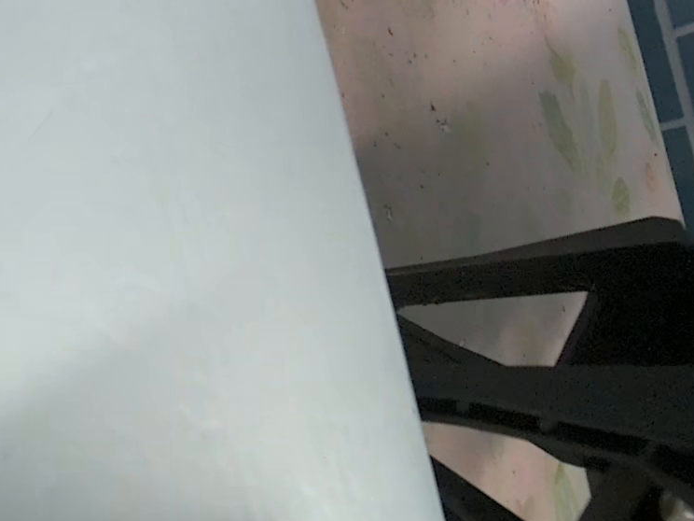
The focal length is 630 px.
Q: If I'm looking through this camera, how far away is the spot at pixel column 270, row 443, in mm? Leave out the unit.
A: 106
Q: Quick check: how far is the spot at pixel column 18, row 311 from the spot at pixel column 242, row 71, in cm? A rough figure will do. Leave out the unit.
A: 6
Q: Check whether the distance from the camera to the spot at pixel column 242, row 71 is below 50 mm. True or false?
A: false
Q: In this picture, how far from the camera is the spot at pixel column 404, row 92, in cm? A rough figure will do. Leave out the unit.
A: 26
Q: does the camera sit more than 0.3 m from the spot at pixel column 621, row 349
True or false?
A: false
